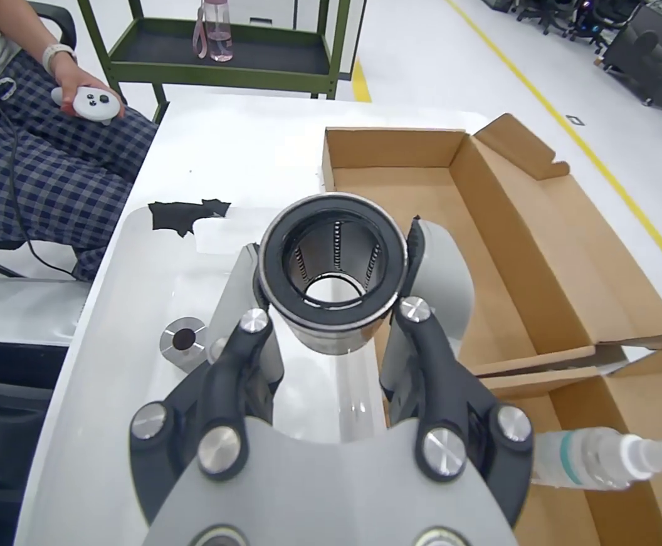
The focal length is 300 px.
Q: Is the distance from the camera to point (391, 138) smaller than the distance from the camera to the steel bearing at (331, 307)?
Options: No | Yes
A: No
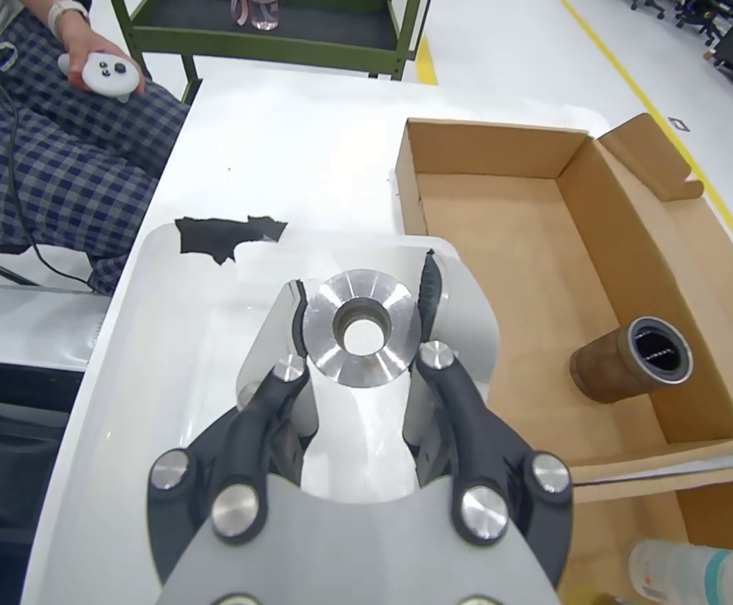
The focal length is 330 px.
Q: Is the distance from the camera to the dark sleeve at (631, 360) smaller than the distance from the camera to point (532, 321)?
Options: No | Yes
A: Yes
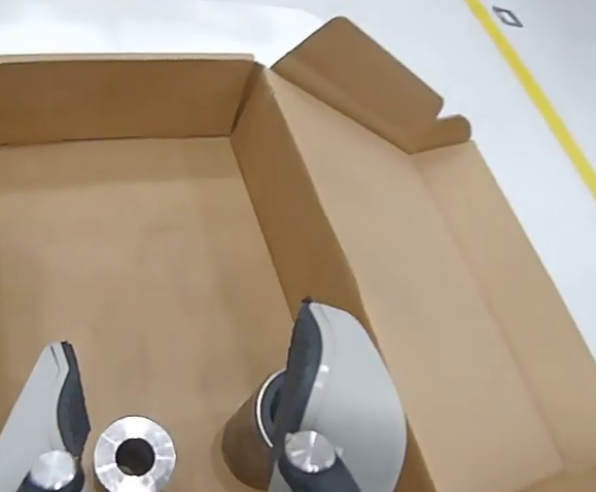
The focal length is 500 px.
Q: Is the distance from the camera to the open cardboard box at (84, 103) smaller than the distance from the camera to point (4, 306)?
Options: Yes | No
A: No
